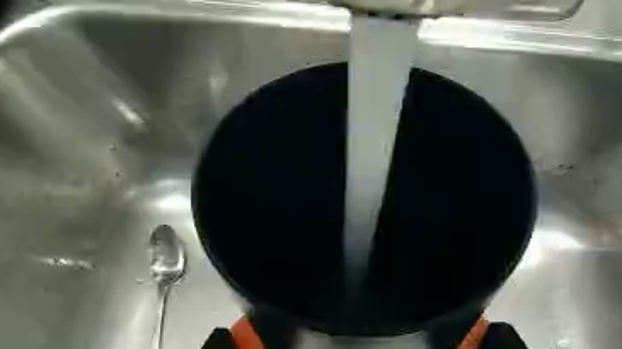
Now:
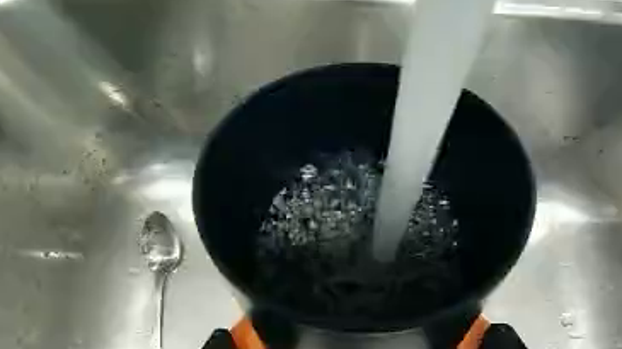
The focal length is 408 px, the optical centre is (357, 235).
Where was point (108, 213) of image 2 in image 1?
[117, 225]
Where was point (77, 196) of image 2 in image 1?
[89, 208]
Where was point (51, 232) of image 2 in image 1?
[63, 241]
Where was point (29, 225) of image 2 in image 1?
[42, 232]
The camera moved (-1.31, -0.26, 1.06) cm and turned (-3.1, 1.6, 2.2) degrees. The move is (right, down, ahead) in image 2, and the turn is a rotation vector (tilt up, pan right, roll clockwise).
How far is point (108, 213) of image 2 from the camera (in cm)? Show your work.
Same point in image 1: (117, 225)
Lens distortion: small
Corrected for the turn = (117, 225) rotated by (3.1, -1.6, -2.2) degrees = (100, 212)
Shift in x = 100 - 108 = -8 px, too small to triangulate
Depth by eye ≈ 38.3 cm
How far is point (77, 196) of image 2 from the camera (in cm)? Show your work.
Same point in image 1: (89, 208)
Lens distortion: small
Corrected for the turn = (89, 208) rotated by (3.1, -1.6, -2.2) degrees = (70, 196)
Shift in x = 70 - 77 = -7 px, too small to triangulate
Depth by eye ≈ 34.5 cm
